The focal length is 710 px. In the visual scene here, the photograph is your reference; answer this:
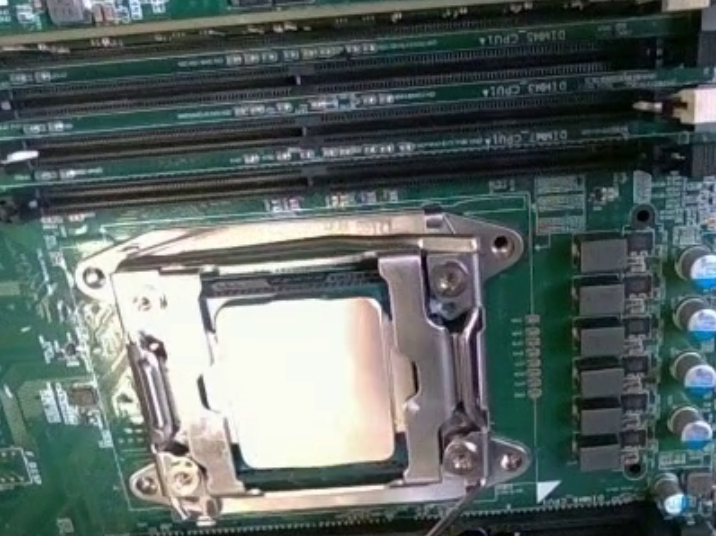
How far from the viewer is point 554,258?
0.522 feet

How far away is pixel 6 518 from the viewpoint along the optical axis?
19.2 cm

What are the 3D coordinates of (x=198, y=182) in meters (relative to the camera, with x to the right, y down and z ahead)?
(-0.034, -0.018, 0.159)

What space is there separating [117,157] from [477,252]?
0.264 feet

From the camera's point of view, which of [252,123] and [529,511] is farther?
[529,511]

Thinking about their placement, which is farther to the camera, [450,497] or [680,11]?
[450,497]

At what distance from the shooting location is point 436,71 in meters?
0.149

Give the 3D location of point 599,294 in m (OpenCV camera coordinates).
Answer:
(0.054, 0.006, 0.153)

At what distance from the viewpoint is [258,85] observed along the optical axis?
0.153m

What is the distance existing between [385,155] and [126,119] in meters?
0.055

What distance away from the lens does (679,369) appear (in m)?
0.160

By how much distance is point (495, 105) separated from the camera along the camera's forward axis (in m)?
0.149

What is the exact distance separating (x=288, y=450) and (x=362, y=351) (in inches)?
1.24

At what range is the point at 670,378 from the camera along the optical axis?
16.5cm

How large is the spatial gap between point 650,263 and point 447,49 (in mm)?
66

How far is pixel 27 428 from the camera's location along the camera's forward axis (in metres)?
0.183

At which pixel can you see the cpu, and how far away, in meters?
(304, 378), 0.164 meters
